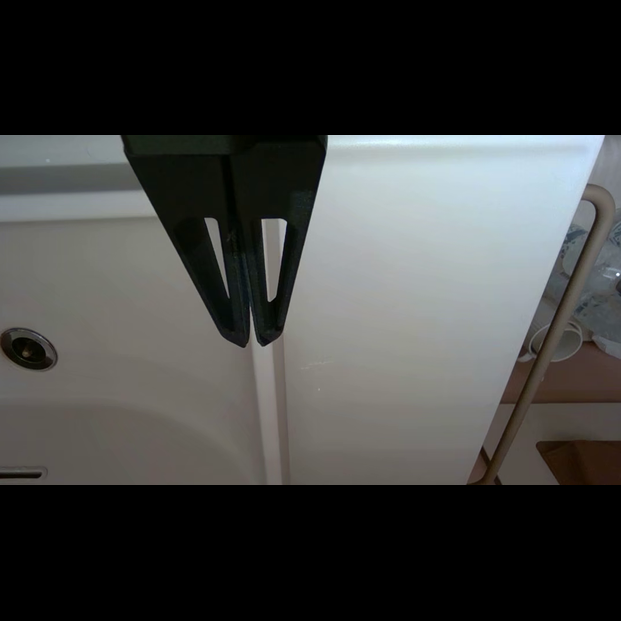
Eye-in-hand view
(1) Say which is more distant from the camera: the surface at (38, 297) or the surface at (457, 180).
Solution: the surface at (38, 297)
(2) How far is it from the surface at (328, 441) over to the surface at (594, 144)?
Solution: 33.8cm
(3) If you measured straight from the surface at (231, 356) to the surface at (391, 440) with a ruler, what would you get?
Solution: 19.4cm
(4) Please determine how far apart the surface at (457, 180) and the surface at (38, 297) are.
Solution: 42.0cm
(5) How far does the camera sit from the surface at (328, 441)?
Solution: 41.4cm
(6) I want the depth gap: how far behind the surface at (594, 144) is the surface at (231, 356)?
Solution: 14.3cm
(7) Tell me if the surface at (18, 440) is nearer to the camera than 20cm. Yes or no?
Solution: no
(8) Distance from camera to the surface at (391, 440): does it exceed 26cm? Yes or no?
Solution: yes
